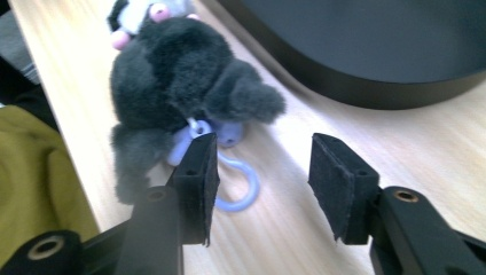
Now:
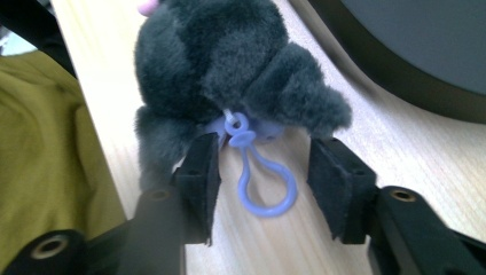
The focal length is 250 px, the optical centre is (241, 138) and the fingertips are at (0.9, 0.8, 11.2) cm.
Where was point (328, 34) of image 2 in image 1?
[270, 58]
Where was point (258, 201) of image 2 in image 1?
[225, 197]
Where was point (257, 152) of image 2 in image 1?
[221, 153]
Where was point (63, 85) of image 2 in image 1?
[35, 133]
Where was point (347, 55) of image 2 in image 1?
[287, 71]
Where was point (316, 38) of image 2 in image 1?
[262, 62]
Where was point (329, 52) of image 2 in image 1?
[272, 71]
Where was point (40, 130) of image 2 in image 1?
[10, 175]
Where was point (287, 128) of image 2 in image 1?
[243, 131]
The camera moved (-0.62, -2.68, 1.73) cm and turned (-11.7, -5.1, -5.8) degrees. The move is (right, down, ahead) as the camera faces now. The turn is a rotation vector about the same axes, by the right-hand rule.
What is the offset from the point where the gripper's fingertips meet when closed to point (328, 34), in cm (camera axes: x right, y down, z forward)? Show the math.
Match in image 1: (270, 58)
Lens distortion: small
With the camera's turn undone = (270, 58) rotated by (11.7, 5.1, 5.8) degrees = (308, 0)
Parallax in y = 0 - 34 = -34 px
Pixels from centre = 0 - 138 = -138 px
Depth = (focal length * move down - pixels from centre * move ahead) / parallax = (250 * (-2.68) - (-138) * 1.73) / (-34) = (-670 - (-238.74)) / (-34) = -431.26 / (-34) = 12.7 cm
Right of the camera = (x - centre x) * depth / focal length = (328 - 241) * 12.7 / 250 = 4.4 cm
Down from the camera = (y - centre y) * depth / focal length = (34 - 138) * 12.7 / 250 = -5.3 cm
Offset = (right, down, depth) - fingertips = (4.4, -5.3, 12.7) - (0.9, 0.8, 11.2) = (3.5, -6.1, 1.5) cm
Would the fingertips close on that exact spot? no
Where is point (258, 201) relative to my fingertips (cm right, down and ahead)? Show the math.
Match in image 1: (225, 197)
Lens distortion: small
With the camera's turn undone = (225, 197) rotated by (11.7, 5.1, 5.8) degrees = (244, 144)
Parallax in y = 144 - 201 = -57 px
Pixels from centre = 144 - 138 = 6 px
Depth = (focal length * move down - pixels from centre * move ahead) / parallax = (250 * (-2.68) - 6 * 1.73) / (-57) = (-670 - 10.38) / (-57) = -680.38 / (-57) = 11.9 cm
Right of the camera = (x - centre x) * depth / focal length = (258 - 241) * 11.9 / 250 = 0.8 cm
Down from the camera = (y - centre y) * depth / focal length = (201 - 138) * 11.9 / 250 = 3.0 cm
Offset = (right, down, depth) - fingertips = (0.8, 3.0, 11.9) - (0.9, 0.8, 11.2) = (-0.1, 2.2, 0.7) cm
Would the fingertips close on that exact spot? no
